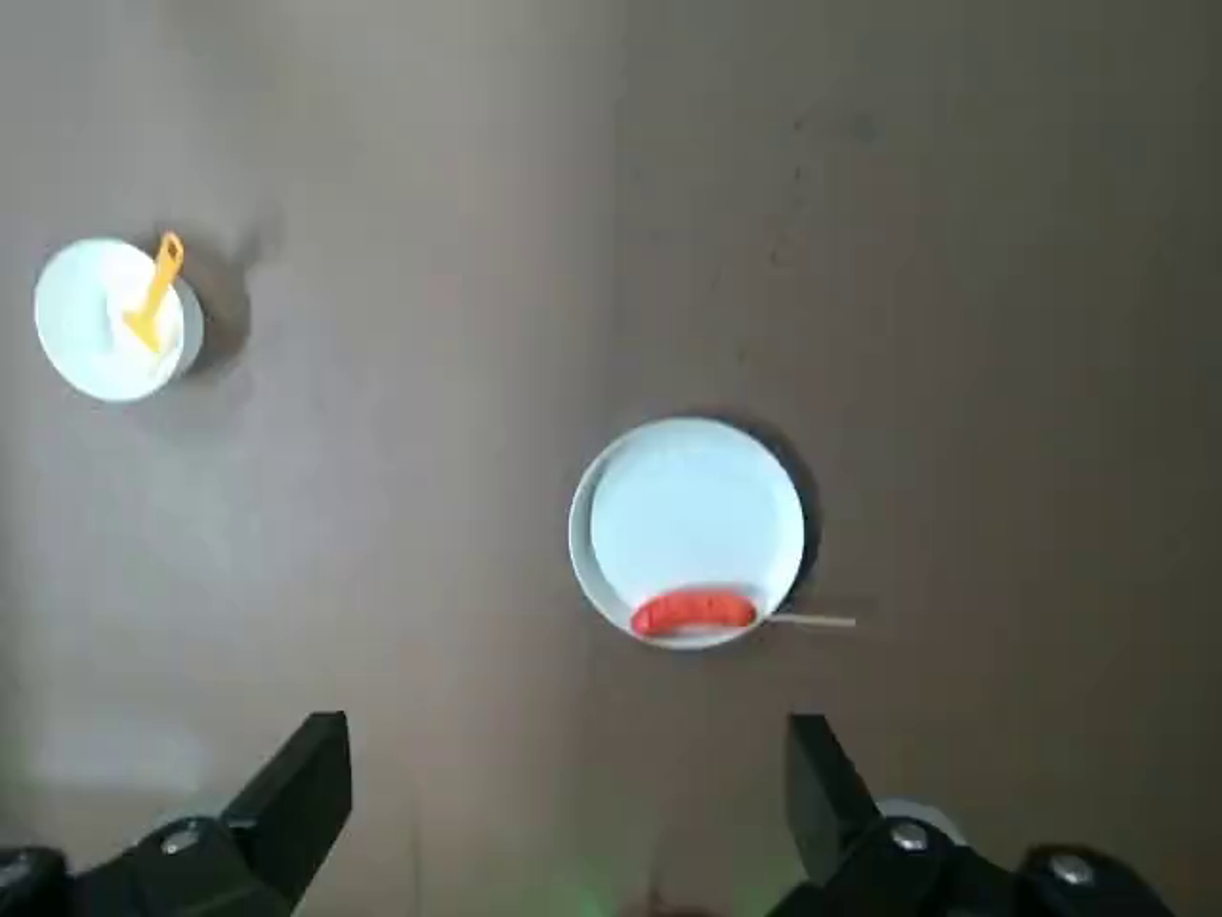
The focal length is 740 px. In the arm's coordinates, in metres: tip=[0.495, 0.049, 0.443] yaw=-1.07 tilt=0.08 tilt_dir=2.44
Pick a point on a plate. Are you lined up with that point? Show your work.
Plate: at (690, 518)
Where the gripper would land: (646, 450)
Gap right in the picture ≈ 0.034 m
Gap up in the picture ≈ -0.054 m
Picture right, in the arm's axes = (cos(yaw), sin(yaw)) = (cos(-1.07), sin(-1.07)) = (0.480, -0.877)
Picture up, in the arm's axes = (-sin(yaw), cos(yaw)) = (0.877, 0.480)
Move = gap right · picture right + gap up · picture up = 0.034 · (0.480, -0.877) + (-0.054) · (0.877, 0.480) = (-0.031, -0.056) m
Target = tip + move = (0.495, 0.049) + (-0.031, -0.056) = (0.464, -0.007) m
Distance to move = √((-0.031)² + (-0.056)²) = 0.064 m
Lined up (within 0.02 m)? 0.064 ≥ 0.02, so no
